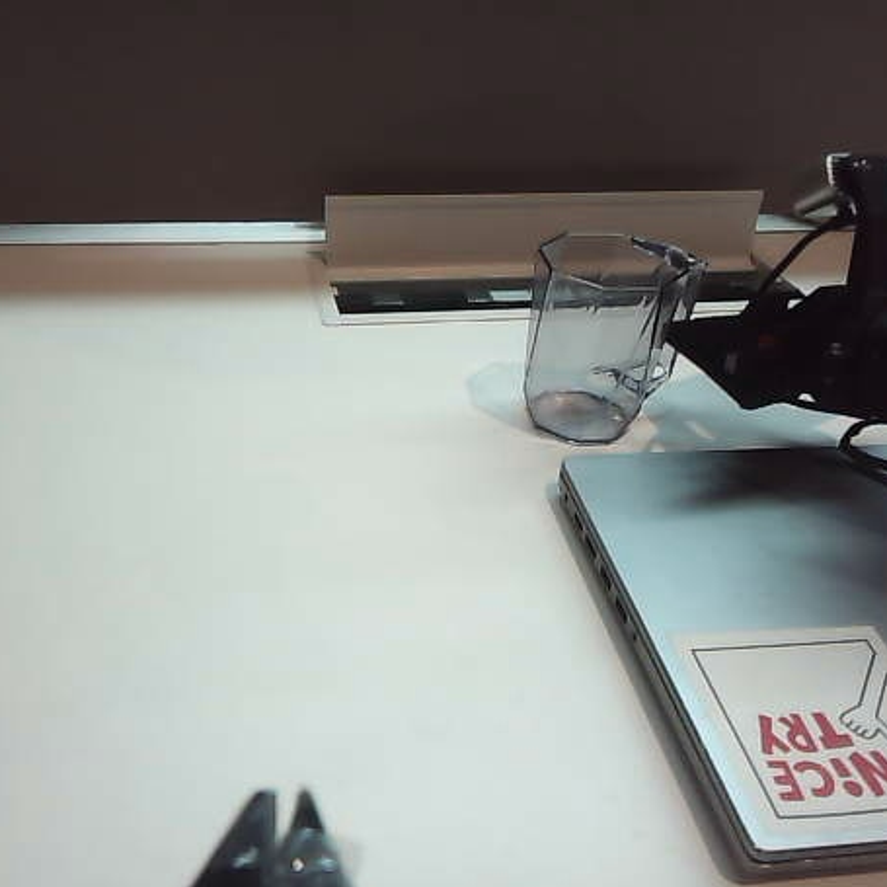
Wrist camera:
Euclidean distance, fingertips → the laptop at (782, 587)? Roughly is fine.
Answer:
around 36 cm
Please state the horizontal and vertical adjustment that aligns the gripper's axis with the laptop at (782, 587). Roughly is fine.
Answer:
right: 19 cm, then down: 16 cm
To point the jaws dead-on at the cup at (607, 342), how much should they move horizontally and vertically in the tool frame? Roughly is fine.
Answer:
right: 13 cm, then down: 9 cm
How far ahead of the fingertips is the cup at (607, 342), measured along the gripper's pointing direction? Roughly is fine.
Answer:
around 38 cm
